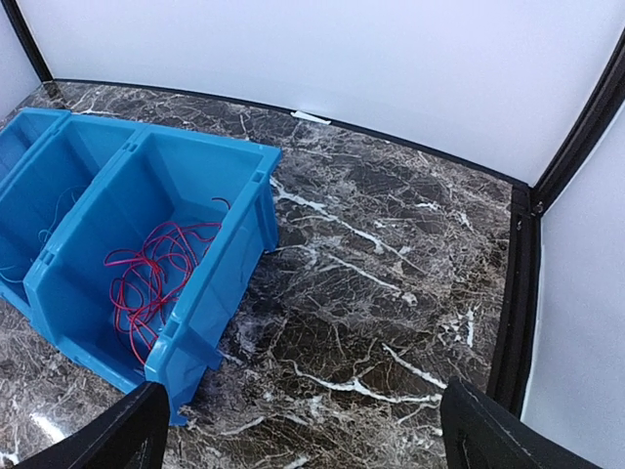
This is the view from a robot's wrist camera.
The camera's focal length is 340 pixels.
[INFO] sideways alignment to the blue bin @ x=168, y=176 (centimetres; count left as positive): 15
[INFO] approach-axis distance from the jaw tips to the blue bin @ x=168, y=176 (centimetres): 29
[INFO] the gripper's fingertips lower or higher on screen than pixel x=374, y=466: higher
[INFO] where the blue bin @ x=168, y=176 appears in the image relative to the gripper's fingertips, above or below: above
